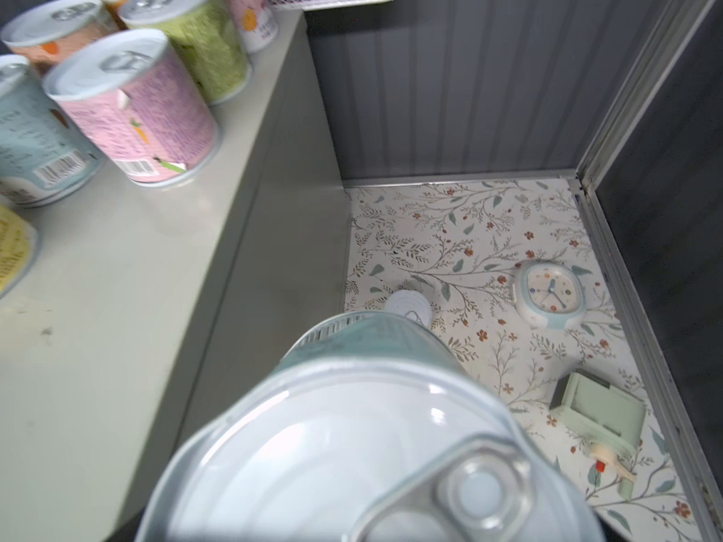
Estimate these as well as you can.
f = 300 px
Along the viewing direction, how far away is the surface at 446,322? ~50 cm
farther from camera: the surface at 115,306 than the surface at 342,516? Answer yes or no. yes
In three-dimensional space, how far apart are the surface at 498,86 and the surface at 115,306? ~61 cm
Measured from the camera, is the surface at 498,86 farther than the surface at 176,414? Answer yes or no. yes
